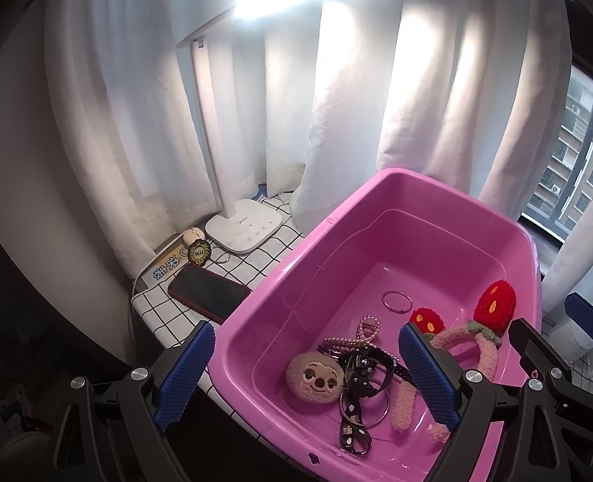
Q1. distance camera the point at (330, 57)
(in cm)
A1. 25.9

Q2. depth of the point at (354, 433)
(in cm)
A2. 23.6

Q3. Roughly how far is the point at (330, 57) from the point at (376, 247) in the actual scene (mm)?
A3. 302

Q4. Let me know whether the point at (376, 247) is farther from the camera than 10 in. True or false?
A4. True

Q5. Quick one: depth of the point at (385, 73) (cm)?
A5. 26.9

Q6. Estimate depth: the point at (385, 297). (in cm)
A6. 39.1

